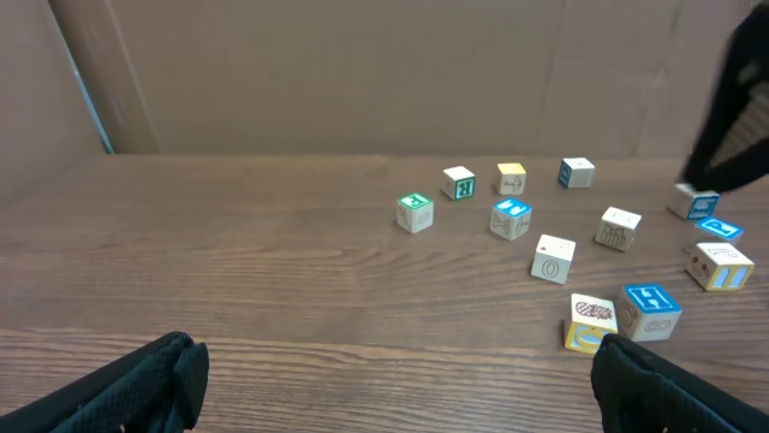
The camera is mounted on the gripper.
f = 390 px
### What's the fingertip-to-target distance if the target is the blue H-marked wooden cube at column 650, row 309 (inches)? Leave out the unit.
10.7

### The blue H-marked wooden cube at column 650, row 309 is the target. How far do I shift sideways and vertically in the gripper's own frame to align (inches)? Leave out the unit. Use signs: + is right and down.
(7.6, 4.4)

